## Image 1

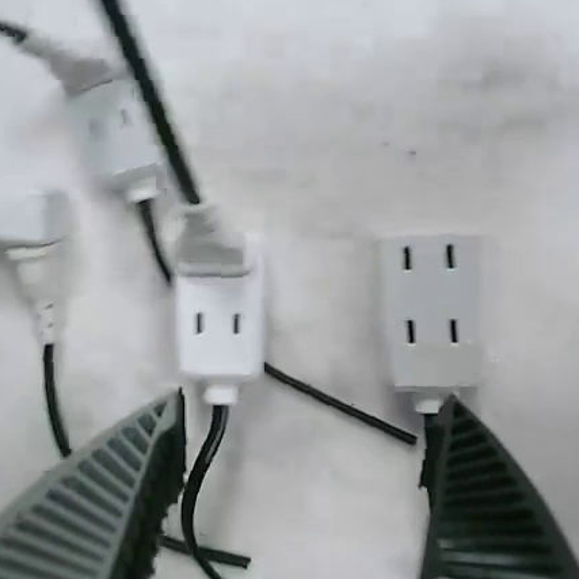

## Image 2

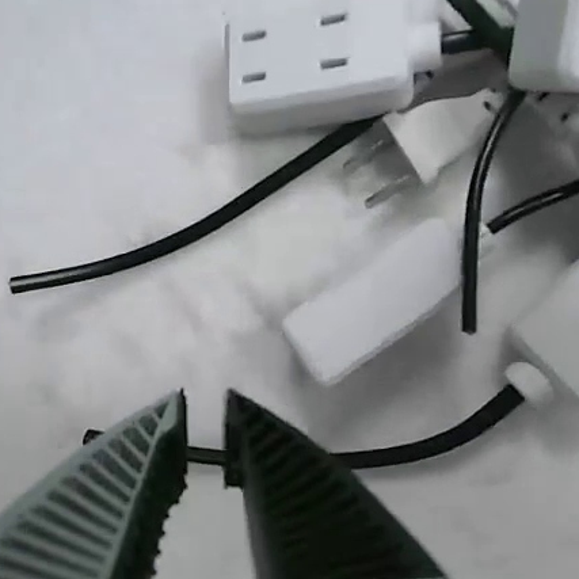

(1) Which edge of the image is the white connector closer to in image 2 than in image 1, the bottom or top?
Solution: top
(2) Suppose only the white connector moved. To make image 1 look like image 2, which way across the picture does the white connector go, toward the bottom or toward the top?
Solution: toward the top
